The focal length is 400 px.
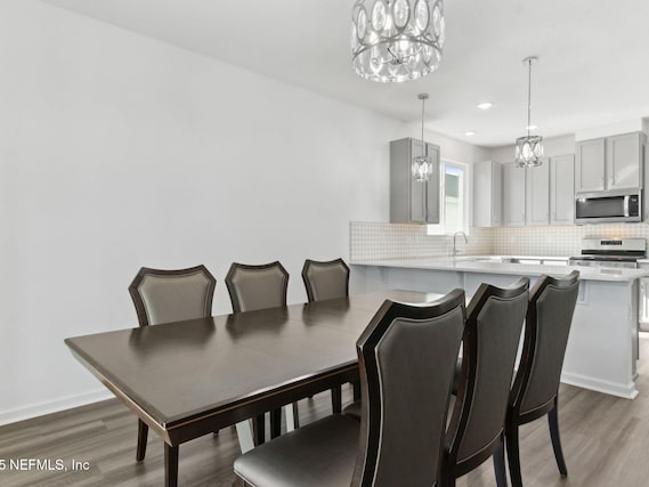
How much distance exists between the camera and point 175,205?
3131 mm

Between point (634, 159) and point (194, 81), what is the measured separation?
509cm

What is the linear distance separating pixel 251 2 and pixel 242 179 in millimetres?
1404

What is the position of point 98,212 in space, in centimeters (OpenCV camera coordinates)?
(-155, -21, 278)

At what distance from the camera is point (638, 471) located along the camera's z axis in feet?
6.28

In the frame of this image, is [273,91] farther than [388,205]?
No

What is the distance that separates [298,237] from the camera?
3962 mm

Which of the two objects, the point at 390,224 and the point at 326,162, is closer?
the point at 326,162

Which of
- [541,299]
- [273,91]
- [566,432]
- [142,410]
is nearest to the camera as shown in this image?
[142,410]

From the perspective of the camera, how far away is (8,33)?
8.08 ft

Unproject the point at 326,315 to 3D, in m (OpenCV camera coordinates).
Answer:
(0.01, 0.38, 2.12)

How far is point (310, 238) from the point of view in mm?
4076

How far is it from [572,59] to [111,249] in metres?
3.86

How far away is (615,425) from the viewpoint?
239cm

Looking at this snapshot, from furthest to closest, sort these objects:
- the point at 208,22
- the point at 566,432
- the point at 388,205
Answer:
the point at 388,205, the point at 208,22, the point at 566,432

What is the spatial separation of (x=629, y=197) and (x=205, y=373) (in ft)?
18.2

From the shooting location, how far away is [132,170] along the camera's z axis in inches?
115

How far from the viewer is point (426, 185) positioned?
4929mm

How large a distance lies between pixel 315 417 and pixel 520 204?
5029mm

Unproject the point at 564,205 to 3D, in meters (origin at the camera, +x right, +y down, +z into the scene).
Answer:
(3.40, -0.53, 5.65)

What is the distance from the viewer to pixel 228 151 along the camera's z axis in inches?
136

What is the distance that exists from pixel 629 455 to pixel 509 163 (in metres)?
5.05

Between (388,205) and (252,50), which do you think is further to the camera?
(388,205)
